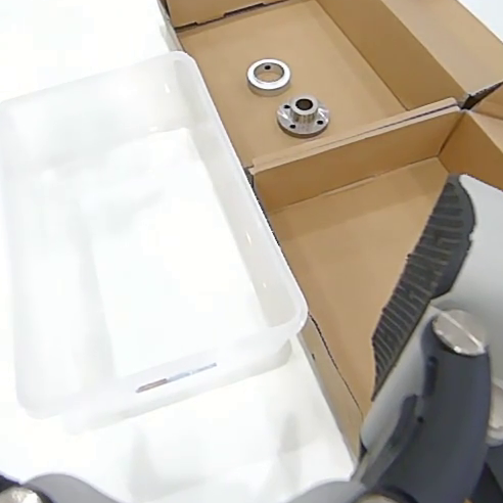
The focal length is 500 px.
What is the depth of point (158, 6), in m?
0.62
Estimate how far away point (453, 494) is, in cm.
6.2
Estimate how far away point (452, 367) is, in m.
0.07
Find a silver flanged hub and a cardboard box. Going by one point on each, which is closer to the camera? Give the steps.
Silver flanged hub: at (304, 113), depth ≈ 52.5 cm
Cardboard box: at (367, 28), depth ≈ 58.3 cm
Depths: 52.5 < 58.3
Closer: silver flanged hub
